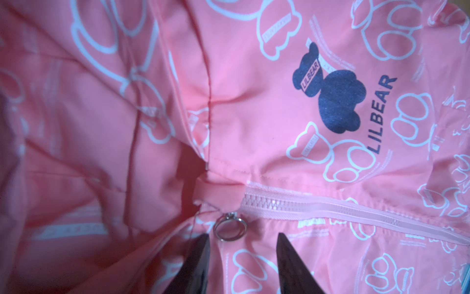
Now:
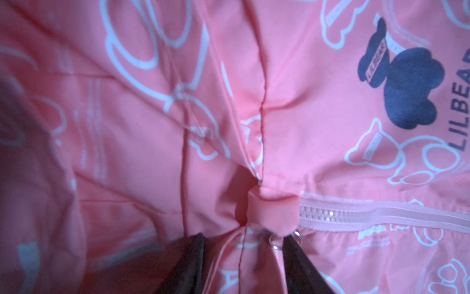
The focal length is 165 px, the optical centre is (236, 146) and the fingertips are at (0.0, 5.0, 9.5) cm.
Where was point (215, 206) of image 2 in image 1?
[159, 190]
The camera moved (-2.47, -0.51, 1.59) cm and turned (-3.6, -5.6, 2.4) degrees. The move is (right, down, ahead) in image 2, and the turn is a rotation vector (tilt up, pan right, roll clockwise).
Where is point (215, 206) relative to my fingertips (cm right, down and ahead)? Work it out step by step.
Same point in image 1: (159, 190)
Lens distortion: small
With the camera's turn undone = (159, 190) rotated by (3.6, 5.6, -2.4) degrees = (180, 180)
Parallax in x = 180 − 215 = -35 px
Pixels from centre = 180 − 236 = -56 px
Depth = (focal length × move right − pixels from centre × move ahead) ÷ parallax = (165 × (-2.47) − (-56) × 1.59) ÷ (-35) = (-407.55 − (-89.04)) ÷ (-35) = -318.51 ÷ (-35) = 9.1 cm
Right of the camera ≈ -1.2 cm
Down from the camera ≈ 3.1 cm
Offset = (right, down, depth) − fingertips = (-1.2, 3.1, 9.1) − (0.0, 5.0, 9.5) = (-1.2, -1.9, -0.4) cm
Between the fingers? no
